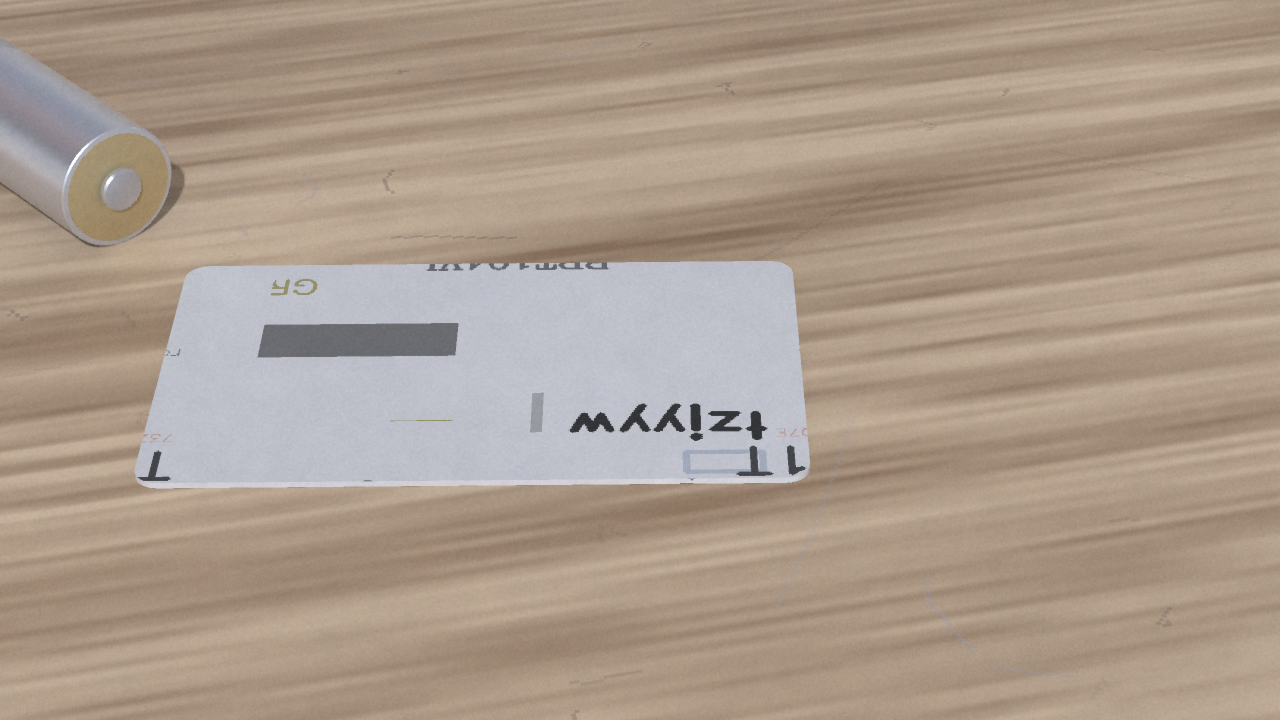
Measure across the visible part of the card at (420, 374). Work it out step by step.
True span ≈ 8.6 cm
Edges: (159, 377), (801, 371)
Span in pixels = √((801 - 159)² + (377 - 371)²) = 642 px
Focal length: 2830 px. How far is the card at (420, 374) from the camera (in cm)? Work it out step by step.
Distance = focal length · true span / span in pixels = 2830 · 8.6 / 642 = 37.9 cm
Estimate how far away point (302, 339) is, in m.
0.386
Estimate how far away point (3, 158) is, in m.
0.410
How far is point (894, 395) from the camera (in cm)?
37.4
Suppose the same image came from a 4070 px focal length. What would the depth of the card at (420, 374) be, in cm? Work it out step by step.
Distance = focal length · true span / span in pixels = 4070 · 8.6 / 642 = 54.5 cm
